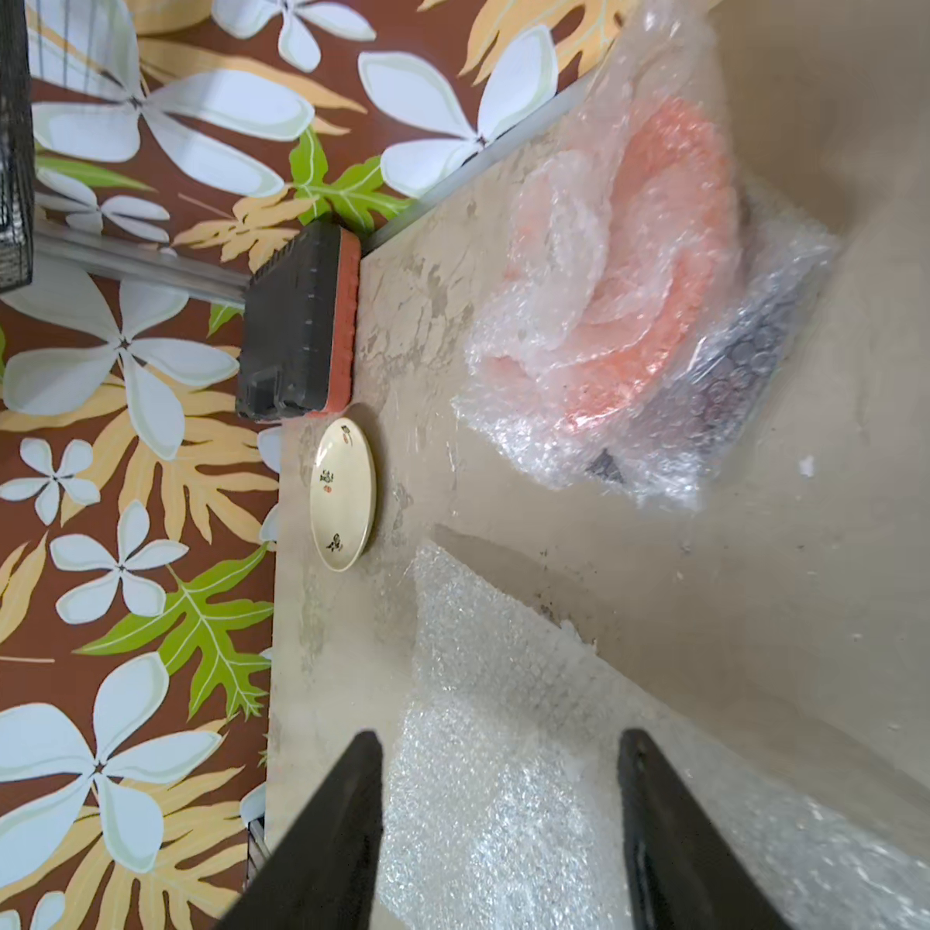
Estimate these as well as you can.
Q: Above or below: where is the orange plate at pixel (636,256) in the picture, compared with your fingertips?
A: Above
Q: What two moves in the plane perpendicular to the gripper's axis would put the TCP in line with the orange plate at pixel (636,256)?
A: Right 5.4 centimetres and up 6.4 centimetres
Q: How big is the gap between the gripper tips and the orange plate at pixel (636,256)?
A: Approx. 17.4 centimetres
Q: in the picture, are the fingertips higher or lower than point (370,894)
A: Higher
